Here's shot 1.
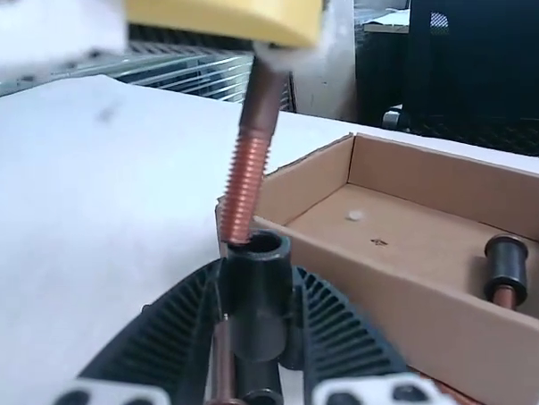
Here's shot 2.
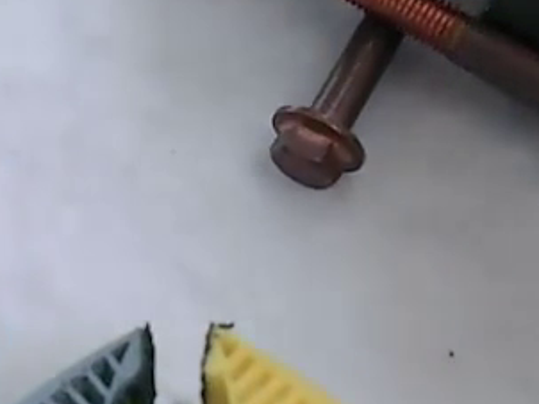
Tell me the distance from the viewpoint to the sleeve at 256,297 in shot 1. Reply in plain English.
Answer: Around 4.6 inches.
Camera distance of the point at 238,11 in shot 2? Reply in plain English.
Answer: The camera is 7.6 inches from the point at 238,11 in shot 2.
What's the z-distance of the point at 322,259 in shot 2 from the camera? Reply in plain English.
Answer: Roughly 6.6 inches.
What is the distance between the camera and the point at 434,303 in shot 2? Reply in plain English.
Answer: Looks like 6.4 inches.
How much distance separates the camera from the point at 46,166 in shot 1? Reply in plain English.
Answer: The depth is 14.9 inches.
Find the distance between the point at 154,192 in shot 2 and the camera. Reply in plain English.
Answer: The depth is 7.1 inches.
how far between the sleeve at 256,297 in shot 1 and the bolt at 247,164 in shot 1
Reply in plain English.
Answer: ~1.5 inches
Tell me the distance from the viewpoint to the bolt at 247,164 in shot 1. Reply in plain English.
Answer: It's about 4.3 inches away.
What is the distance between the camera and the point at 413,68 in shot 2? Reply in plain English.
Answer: Roughly 7.1 inches.
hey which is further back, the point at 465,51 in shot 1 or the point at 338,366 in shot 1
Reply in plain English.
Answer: The point at 465,51 in shot 1 is deeper.
